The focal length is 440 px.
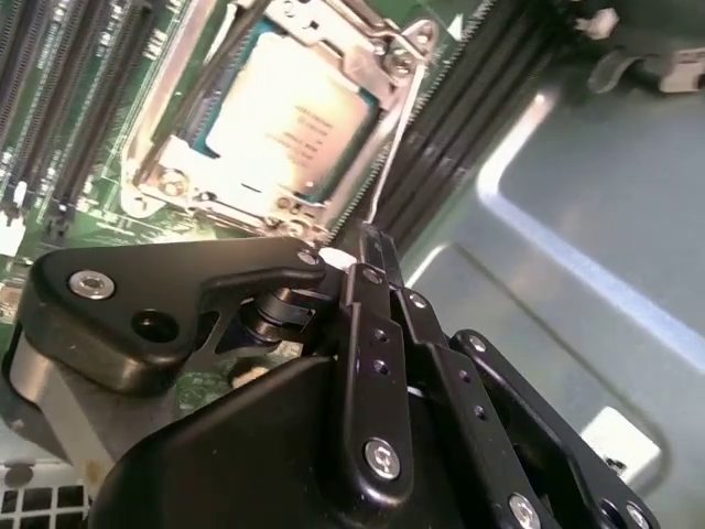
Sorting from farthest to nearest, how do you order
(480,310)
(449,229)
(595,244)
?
1. (449,229)
2. (480,310)
3. (595,244)

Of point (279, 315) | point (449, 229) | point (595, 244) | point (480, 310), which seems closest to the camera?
point (279, 315)

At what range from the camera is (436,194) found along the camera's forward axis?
188 millimetres

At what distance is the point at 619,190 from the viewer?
0.153m

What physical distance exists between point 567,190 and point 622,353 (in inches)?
2.54

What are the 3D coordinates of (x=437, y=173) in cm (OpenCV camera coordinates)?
(3.6, -3.8, 18.2)

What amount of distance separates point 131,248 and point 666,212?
15.7 centimetres

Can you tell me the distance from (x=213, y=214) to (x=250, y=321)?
5.9cm

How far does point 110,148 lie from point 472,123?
130 mm

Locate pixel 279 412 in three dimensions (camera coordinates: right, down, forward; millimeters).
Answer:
(-12, 24, 70)

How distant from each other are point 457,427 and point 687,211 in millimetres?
116

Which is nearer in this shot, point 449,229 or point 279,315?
point 279,315

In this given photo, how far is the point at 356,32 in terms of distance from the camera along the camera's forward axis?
0.424 feet

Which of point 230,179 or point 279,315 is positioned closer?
point 279,315

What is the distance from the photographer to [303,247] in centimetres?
11.4

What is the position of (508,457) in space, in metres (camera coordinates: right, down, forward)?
(0.027, 0.033, 0.074)

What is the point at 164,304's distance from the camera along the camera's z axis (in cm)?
7.3

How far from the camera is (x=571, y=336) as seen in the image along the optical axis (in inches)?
5.86

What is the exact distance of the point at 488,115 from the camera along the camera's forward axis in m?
0.174

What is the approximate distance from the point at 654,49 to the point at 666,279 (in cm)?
8.4

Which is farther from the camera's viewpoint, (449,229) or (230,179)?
(449,229)

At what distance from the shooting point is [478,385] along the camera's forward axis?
0.298ft

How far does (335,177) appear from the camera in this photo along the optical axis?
15.6cm
